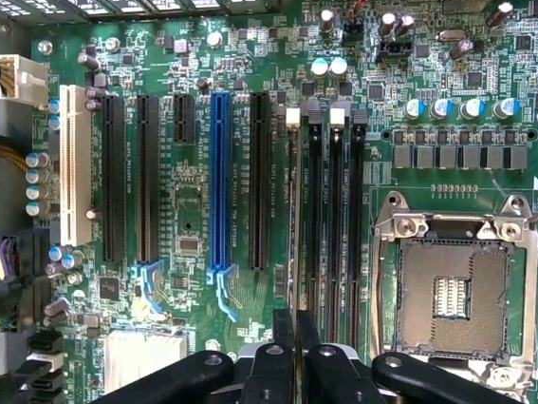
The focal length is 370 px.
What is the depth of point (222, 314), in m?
0.202
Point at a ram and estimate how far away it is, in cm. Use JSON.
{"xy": [297, 222], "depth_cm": 19.0}
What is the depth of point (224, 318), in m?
0.202
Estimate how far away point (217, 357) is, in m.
0.094
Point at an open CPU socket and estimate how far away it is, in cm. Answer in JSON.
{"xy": [449, 290], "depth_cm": 18.2}
